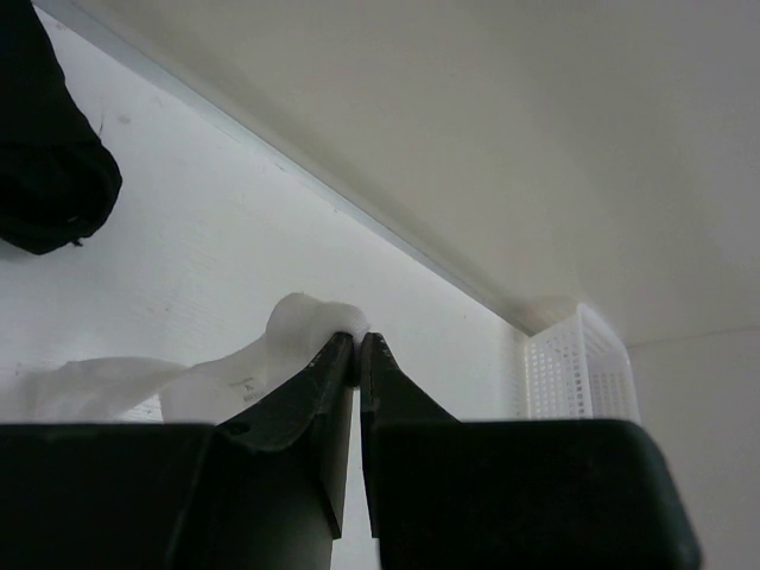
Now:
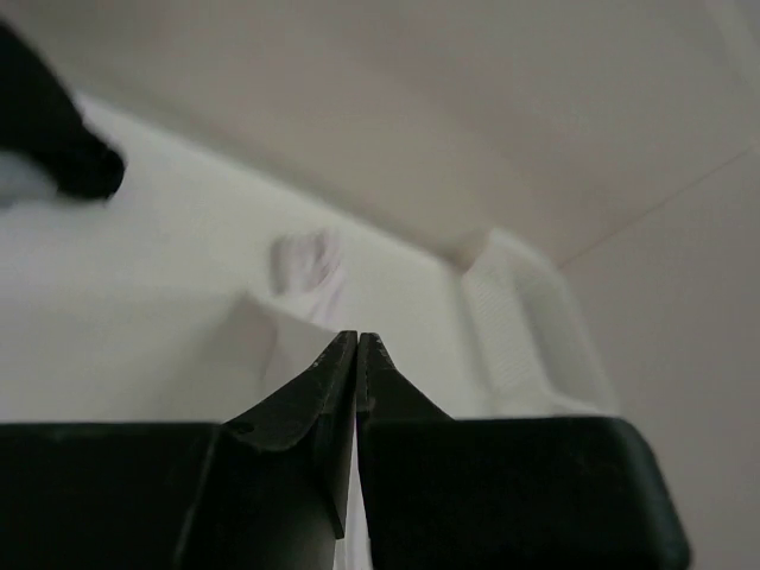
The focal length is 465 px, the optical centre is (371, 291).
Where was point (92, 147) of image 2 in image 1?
[65, 160]
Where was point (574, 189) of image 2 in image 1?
[704, 287]
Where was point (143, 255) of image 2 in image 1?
[125, 342]
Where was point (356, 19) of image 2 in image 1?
[549, 21]
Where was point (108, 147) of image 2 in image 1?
[97, 157]
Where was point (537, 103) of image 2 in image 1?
[732, 194]
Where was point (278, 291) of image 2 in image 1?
hidden
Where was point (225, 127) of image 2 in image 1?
[288, 115]
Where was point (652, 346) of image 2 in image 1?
[726, 491]
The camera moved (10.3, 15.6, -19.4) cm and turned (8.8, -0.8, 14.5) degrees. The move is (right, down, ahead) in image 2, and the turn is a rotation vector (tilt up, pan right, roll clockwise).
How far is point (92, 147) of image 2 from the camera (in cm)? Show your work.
In image 1: (65, 160)
Lens distortion: small
Corrected for the turn = (65, 160) rotated by (-8.8, 0.8, -14.5) degrees = (66, 311)
Shift in y = 311 - 147 = 164 px
Pixels from centre = 311 - 291 = 20 px
Depth = (focal length * move down - pixels from centre * move ahead) / shift = (465 * 15.6 - 20 * (-19.4)) / 164 = (7254 - (-388)) / 164 = 7642 / 164 = 46.6 cm
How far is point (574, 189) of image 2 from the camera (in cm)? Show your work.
In image 1: (704, 287)
Lens distortion: small
Corrected for the turn = (704, 287) rotated by (-8.8, 0.8, -14.5) degrees = (710, 273)
Shift in x = 710 - 574 = 136 px
Pixels from centre = 710 - 371 = 339 px
Depth = (focal length * move right - pixels from centre * move ahead) / shift = (465 * 10.3 - 339 * (-19.4)) / 136 = (4789.5 - (-6576.6)) / 136 = 11366.1 / 136 = 83.6 cm
